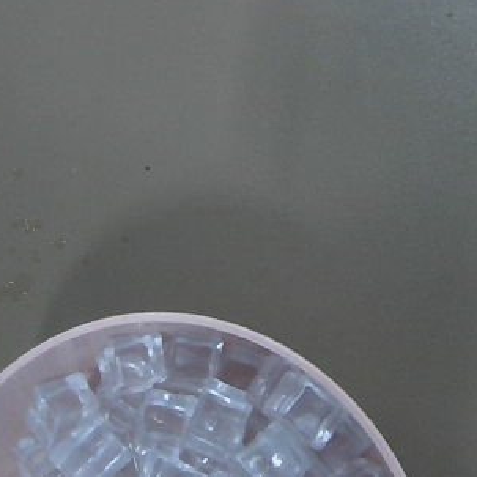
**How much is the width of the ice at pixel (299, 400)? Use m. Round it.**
0.02 meters

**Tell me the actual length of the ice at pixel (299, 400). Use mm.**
27 millimeters

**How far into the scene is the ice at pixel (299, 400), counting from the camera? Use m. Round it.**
0.27 meters

